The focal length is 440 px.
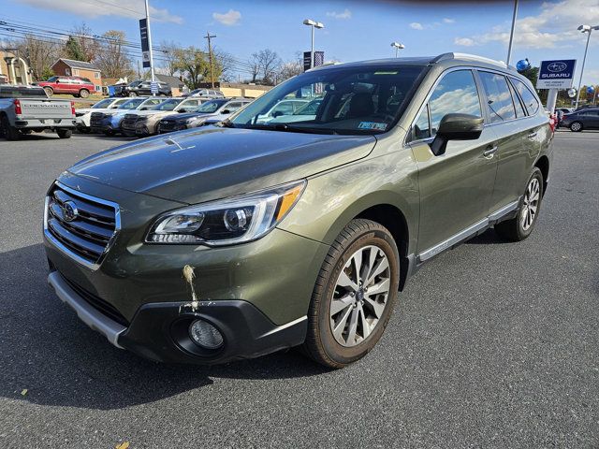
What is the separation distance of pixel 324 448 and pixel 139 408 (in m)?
0.96

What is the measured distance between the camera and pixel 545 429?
2.14m

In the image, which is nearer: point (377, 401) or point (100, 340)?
point (377, 401)

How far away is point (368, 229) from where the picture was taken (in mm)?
2488

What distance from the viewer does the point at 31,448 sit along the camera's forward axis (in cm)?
200

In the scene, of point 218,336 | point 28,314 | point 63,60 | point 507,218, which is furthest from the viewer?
point 63,60

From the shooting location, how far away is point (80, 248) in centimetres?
230

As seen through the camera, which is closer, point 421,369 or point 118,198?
point 118,198

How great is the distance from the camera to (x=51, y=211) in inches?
107

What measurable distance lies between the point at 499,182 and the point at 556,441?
2.34 metres

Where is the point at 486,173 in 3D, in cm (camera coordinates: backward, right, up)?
(-360, 151, 41)

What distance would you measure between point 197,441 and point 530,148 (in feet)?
13.2

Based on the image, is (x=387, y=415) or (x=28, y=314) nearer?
(x=387, y=415)

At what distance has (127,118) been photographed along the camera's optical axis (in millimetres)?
16719

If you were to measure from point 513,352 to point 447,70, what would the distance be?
2034 mm

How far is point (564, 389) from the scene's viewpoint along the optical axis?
2.44 m

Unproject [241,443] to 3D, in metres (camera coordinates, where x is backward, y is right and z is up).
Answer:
(-2.06, -0.27, -1.02)

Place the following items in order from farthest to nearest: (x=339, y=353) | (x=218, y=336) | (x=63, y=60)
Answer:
(x=63, y=60)
(x=339, y=353)
(x=218, y=336)

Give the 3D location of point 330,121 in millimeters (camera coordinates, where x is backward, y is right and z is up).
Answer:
(-3258, 230, 759)

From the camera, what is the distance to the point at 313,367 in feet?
8.58

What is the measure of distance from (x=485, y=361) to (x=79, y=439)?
225 cm

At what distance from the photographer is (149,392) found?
7.81ft

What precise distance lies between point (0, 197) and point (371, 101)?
6267mm
